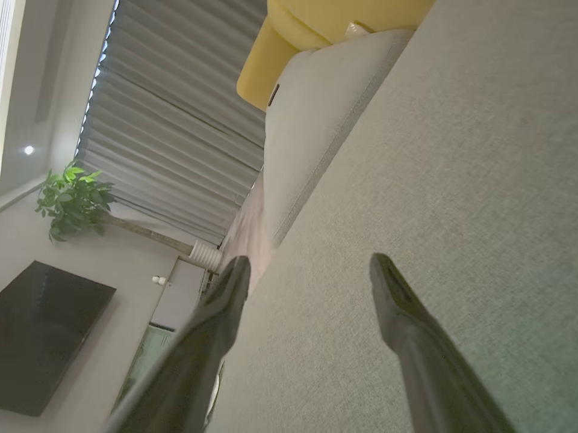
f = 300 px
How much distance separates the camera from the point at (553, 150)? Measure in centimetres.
14.1 centimetres
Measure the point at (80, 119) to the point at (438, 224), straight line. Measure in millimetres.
4391 millimetres
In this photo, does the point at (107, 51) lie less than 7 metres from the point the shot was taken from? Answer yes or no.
Yes
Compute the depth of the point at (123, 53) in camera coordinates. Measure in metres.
3.449 metres
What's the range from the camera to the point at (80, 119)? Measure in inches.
141.9 inches
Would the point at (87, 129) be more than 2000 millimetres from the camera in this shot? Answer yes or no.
Yes
